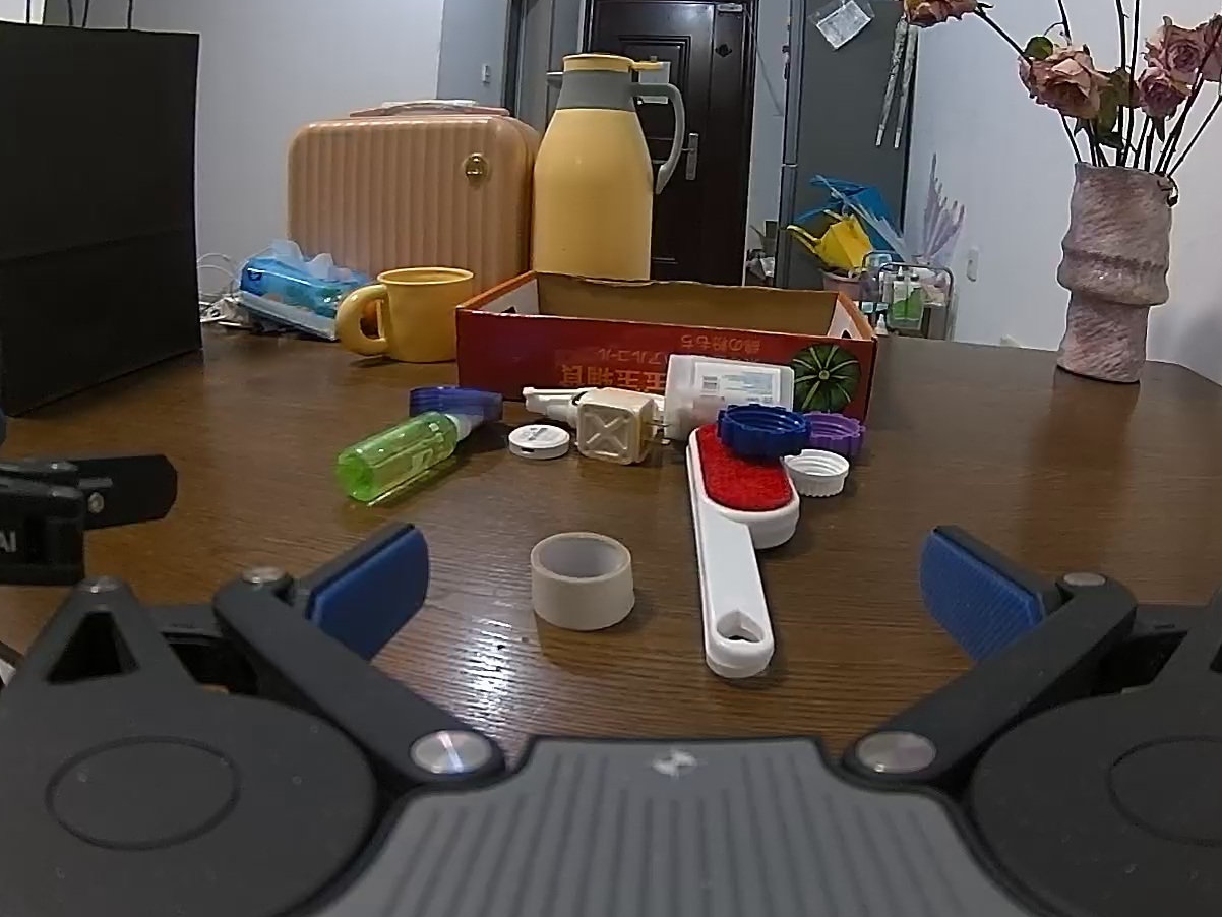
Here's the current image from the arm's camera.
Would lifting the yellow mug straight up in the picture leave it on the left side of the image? Yes.
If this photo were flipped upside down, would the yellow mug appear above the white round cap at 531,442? No.
